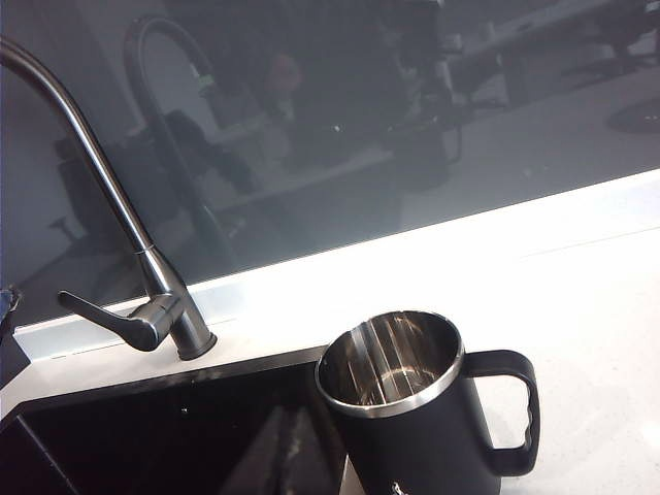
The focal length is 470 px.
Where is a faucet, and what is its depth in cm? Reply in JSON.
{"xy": [170, 311], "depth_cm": 53.1}
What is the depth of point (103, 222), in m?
0.612
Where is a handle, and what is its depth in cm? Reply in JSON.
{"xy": [517, 461], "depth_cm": 26.7}
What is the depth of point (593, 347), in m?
0.363
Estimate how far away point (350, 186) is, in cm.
54.0
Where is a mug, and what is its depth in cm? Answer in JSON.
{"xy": [395, 382], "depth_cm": 29.8}
